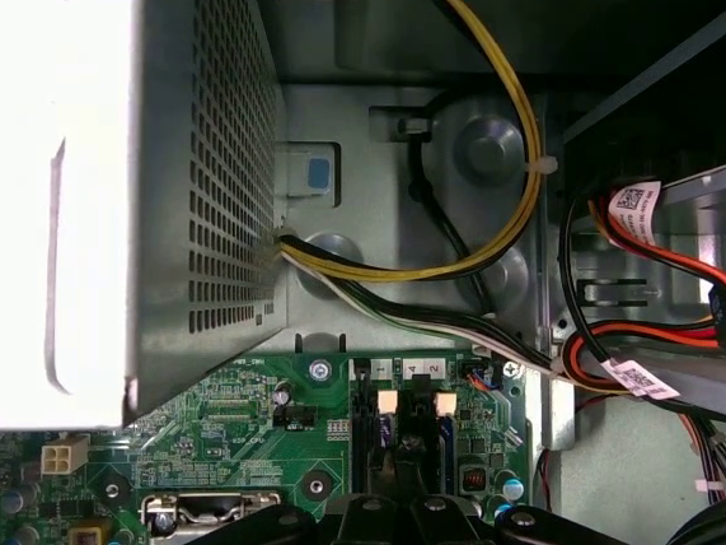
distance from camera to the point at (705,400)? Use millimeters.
Roughly 116mm.
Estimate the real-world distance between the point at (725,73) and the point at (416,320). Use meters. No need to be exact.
About 0.12m, straight-line.
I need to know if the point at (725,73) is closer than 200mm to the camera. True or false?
true
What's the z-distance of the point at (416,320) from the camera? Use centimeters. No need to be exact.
I'd say 19cm.
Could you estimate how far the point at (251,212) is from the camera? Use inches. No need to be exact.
Looks like 5in.
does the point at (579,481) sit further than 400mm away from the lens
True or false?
false
